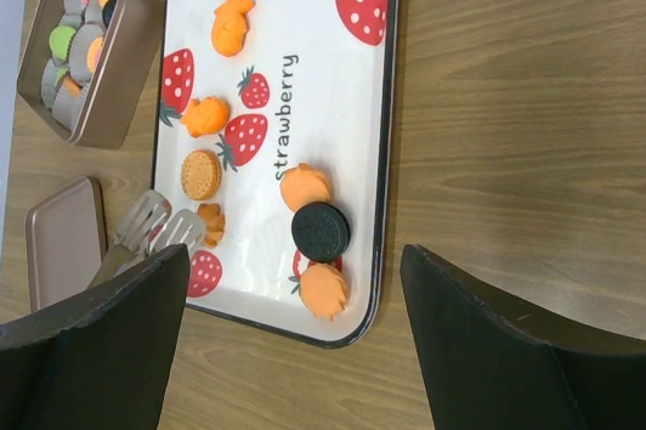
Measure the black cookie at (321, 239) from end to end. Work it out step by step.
Real size ≈ 4.5 cm
Edge pixels: (321, 202), (321, 262)
Size in the image = 262 - 202 = 60 px
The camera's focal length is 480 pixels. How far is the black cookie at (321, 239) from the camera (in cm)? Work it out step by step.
Distance = focal length · real size / size in the image = 480 · 4.5 / 60 = 36.0 cm
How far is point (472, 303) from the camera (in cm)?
9.3
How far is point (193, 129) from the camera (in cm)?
45.4
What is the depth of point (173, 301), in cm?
13.1
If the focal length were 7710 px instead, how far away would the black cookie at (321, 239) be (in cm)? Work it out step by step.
Distance = focal length · real size / size in the image = 7710 · 4.5 / 60 = 578.2 cm
